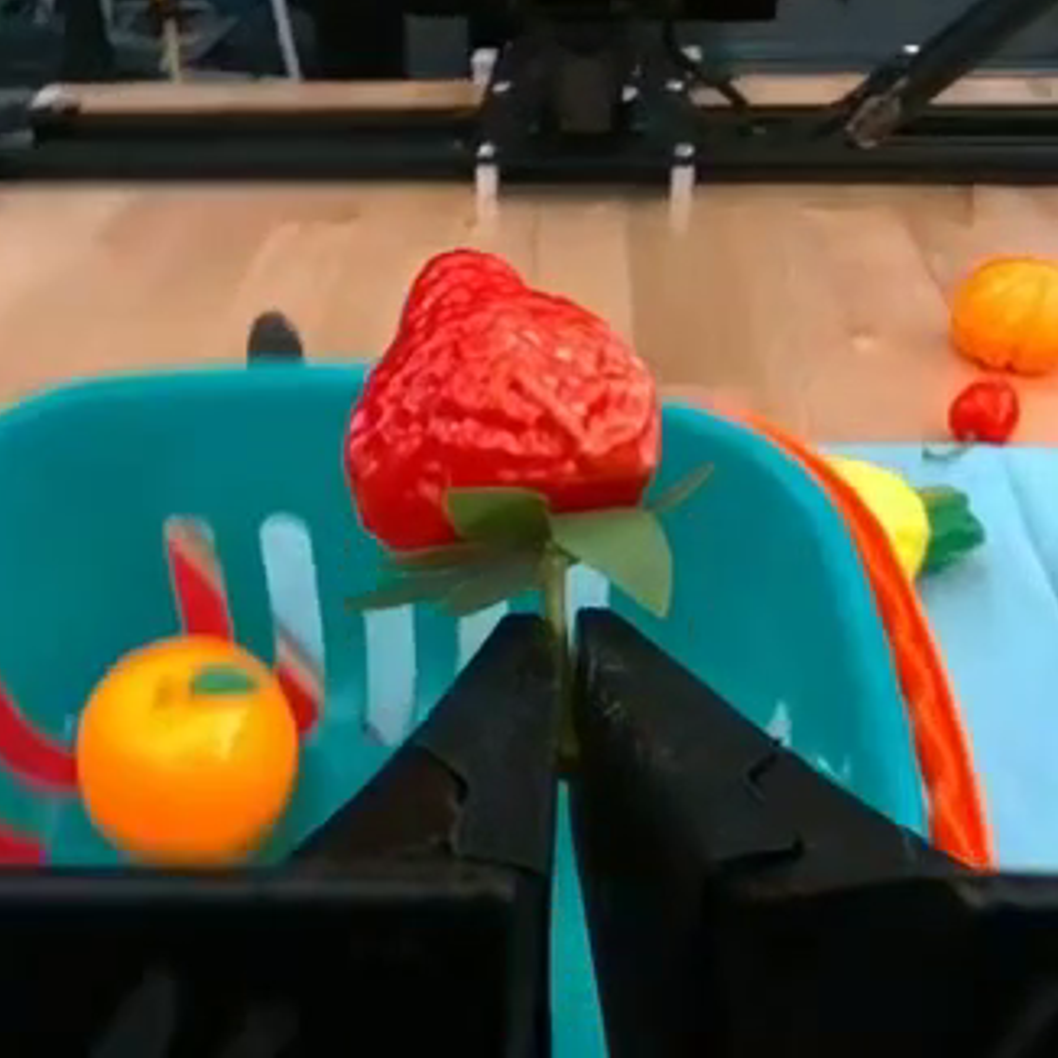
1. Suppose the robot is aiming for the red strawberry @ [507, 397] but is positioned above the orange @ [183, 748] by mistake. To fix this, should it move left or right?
Right.
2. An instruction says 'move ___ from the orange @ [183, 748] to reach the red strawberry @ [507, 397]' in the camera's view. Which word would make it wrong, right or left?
Left.
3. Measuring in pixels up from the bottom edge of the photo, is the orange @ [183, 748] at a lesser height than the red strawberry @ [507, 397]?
Yes.
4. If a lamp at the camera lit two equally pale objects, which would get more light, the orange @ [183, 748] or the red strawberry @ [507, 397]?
The red strawberry.
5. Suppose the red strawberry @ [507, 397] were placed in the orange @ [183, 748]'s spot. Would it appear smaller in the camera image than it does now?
Yes.
